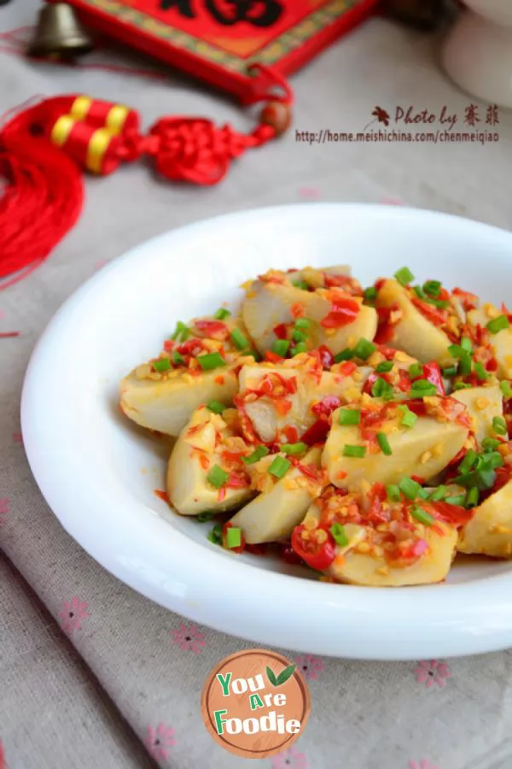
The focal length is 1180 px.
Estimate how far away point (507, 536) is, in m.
0.379
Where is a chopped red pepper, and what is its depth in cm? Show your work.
Location: (314, 548)
Opposite edges: (293, 532), (332, 561)
Size in pixels = √((332 − 293)² + (561 − 532)²) = 49 px
Actual size ≈ 1.5 cm
Distance from the camera = focal length × actual size ÷ size in pixels = 1180 × 1.5 ÷ 49 = 36.1 cm
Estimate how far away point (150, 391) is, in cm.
41.6
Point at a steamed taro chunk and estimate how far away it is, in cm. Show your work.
Location: (379, 538)
Opposite edges: (293, 535), (456, 542)
Size in pixels = √((456 − 293)² + (542 − 535)²) = 163 px
Actual size ≈ 5.1 cm
Distance from the camera = focal length × actual size ÷ size in pixels = 1180 × 5.1 ÷ 163 = 36.9 cm
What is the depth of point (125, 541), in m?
0.367
